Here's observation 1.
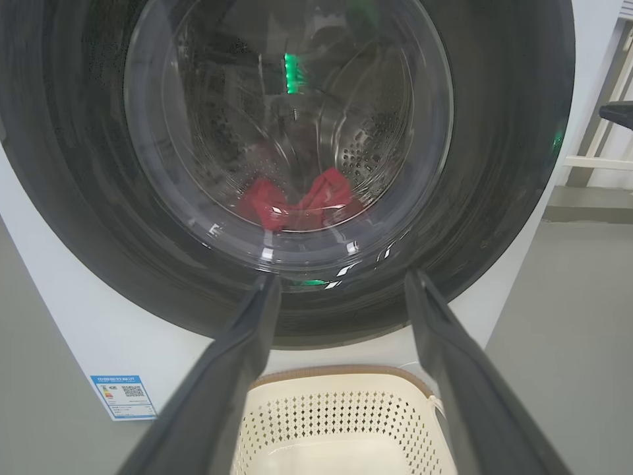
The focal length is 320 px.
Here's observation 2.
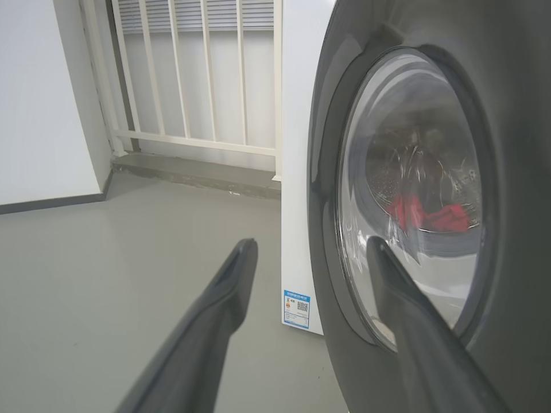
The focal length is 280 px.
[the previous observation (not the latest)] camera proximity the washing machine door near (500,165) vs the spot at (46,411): the washing machine door near (500,165)
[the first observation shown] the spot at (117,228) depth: 328 mm
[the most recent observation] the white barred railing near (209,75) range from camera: 1483 mm
